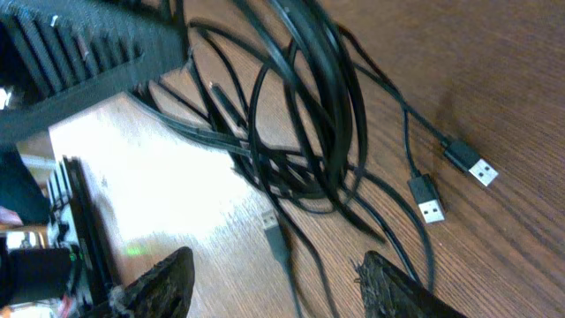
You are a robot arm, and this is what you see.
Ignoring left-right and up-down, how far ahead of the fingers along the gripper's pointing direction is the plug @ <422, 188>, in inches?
3.4 inches.

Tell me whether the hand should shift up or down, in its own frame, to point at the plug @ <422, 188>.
Down.

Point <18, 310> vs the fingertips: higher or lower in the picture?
Lower.

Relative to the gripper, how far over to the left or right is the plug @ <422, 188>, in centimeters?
Right by 9.0 centimeters.

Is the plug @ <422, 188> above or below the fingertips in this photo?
Above.

